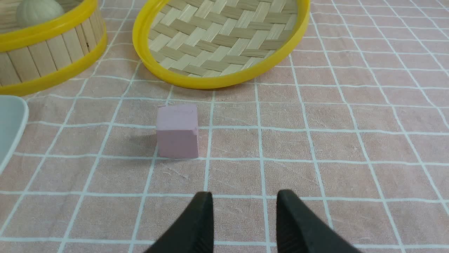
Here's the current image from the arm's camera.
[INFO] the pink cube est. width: 3.4 cm
